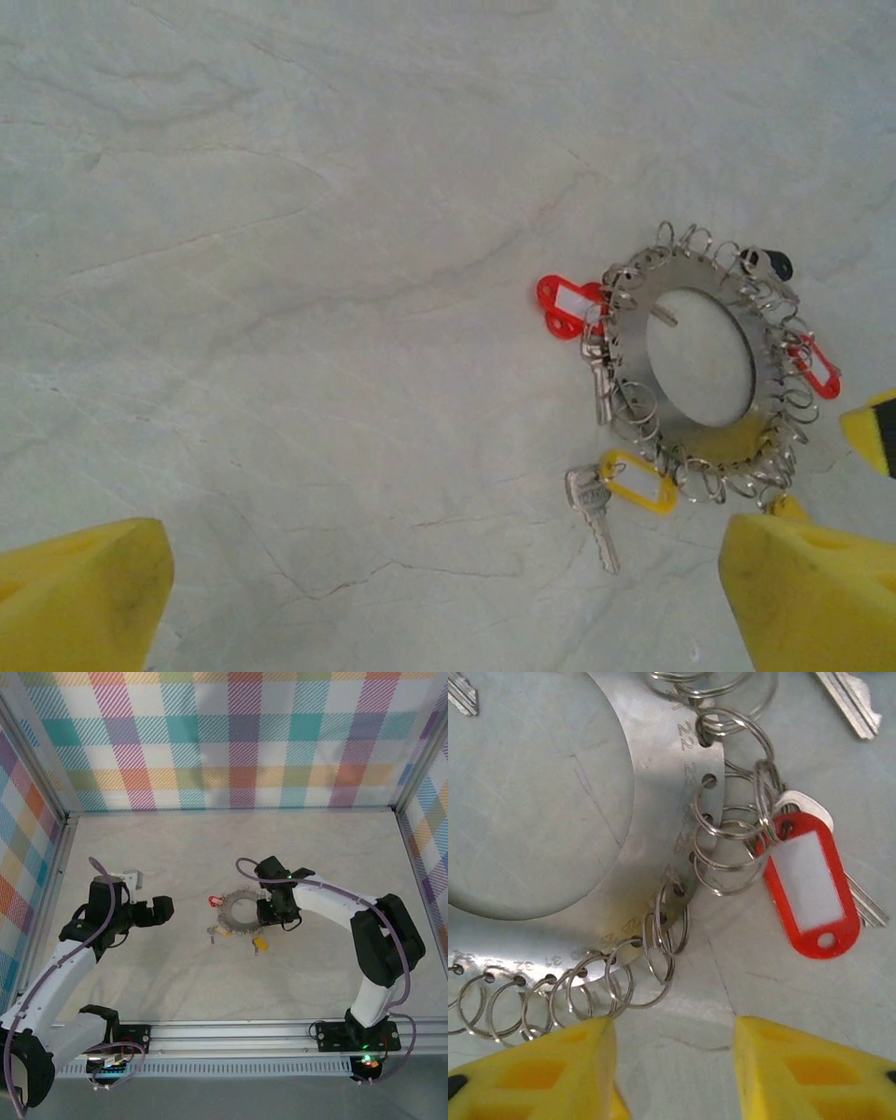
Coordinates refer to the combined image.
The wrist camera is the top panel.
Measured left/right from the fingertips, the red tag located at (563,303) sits 0.07 metres to the right.
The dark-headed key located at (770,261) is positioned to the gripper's right.
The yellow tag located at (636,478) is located 0.22 metres from the end effector's fingertips.
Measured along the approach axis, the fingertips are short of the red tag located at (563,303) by 0.21 metres.
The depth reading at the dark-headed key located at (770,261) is 0.38 metres.
